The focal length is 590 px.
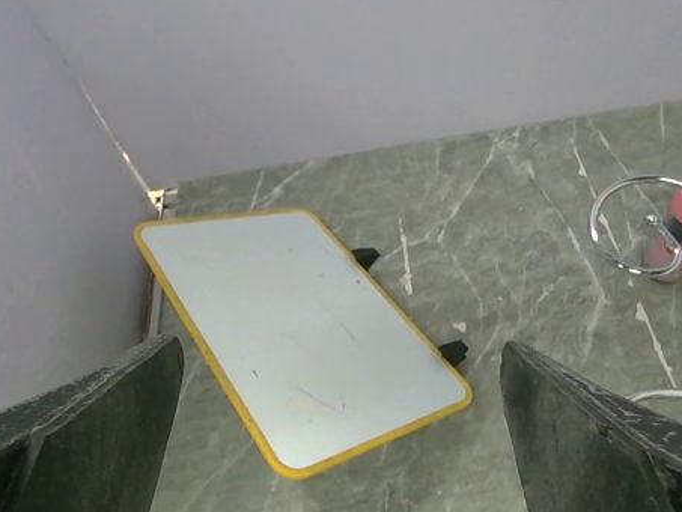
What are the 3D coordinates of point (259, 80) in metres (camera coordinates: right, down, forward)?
(-0.091, -0.196, 0.668)

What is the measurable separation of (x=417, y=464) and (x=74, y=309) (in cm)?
35.0

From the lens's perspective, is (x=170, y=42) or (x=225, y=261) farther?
(x=170, y=42)

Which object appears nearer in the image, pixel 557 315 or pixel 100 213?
pixel 557 315

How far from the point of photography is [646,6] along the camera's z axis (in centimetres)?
62.9

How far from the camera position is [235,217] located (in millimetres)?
629

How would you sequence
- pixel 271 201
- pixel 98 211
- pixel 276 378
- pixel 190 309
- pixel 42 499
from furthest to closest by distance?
pixel 271 201 → pixel 98 211 → pixel 190 309 → pixel 276 378 → pixel 42 499

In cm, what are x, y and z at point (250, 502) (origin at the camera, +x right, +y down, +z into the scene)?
(-8.2, 22.4, 52.9)

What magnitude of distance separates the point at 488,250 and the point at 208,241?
0.299 metres

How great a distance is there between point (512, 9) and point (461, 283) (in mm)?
292

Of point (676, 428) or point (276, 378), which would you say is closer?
point (676, 428)

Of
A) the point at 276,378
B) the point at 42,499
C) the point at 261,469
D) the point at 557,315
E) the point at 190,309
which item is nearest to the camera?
the point at 42,499

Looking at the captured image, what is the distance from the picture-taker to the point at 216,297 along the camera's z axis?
1.704ft

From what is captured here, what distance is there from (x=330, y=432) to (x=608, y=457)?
14.39 inches

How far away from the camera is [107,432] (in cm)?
10.8

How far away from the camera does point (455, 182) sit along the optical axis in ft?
2.327

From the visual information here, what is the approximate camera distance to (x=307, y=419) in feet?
1.454

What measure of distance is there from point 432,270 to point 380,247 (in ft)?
0.220

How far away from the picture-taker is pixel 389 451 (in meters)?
0.537

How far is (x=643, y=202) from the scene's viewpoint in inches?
25.68

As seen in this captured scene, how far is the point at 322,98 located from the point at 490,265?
273 mm

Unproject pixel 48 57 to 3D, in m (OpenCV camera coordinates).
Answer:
(-0.289, -0.196, 0.587)

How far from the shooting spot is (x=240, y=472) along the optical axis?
0.546 meters
